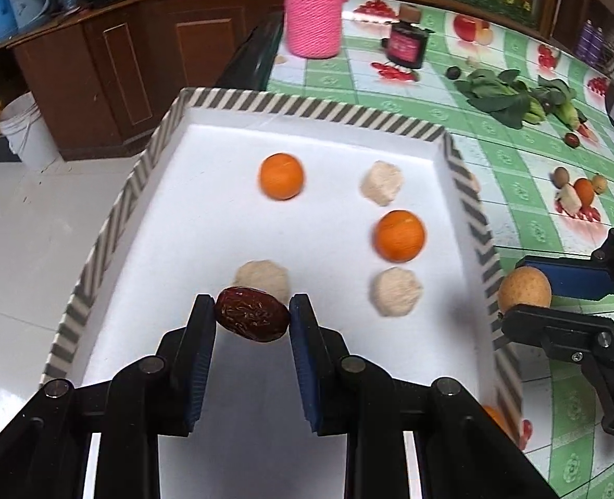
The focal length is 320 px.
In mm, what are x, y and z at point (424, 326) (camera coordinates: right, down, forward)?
(70, 46, 177)

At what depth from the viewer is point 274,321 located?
4.51 inches

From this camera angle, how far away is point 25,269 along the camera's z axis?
3.059ft

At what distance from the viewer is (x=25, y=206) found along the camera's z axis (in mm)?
1101

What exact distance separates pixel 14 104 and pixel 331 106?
72.71 inches

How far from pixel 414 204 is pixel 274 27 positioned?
398mm

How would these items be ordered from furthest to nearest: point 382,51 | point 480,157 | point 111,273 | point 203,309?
point 382,51
point 480,157
point 111,273
point 203,309

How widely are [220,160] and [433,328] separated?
0.615ft

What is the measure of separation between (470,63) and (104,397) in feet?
1.994

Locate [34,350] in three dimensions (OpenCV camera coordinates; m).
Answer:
(-0.915, 0.387, 0.775)

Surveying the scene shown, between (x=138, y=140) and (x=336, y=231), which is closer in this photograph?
(x=336, y=231)

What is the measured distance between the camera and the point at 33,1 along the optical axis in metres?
0.586

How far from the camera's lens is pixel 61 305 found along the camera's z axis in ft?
2.914

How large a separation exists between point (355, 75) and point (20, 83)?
1.912 meters

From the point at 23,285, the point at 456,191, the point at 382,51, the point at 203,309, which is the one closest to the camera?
the point at 203,309

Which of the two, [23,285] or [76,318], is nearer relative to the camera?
[76,318]

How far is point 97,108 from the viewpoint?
3.479 feet

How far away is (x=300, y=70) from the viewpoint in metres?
0.354

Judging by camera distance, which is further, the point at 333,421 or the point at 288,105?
the point at 288,105

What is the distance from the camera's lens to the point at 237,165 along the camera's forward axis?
0.226m

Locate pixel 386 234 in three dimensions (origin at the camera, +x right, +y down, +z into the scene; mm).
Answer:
(47, -8, 187)

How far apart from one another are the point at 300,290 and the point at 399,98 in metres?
0.270

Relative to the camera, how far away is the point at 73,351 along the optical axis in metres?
0.115
